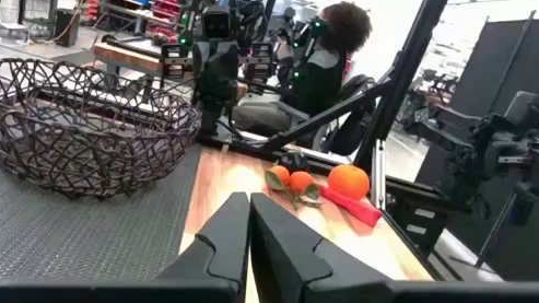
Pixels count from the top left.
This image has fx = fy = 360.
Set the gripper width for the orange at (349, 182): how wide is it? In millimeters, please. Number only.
74
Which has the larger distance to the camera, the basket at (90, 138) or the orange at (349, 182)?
orange
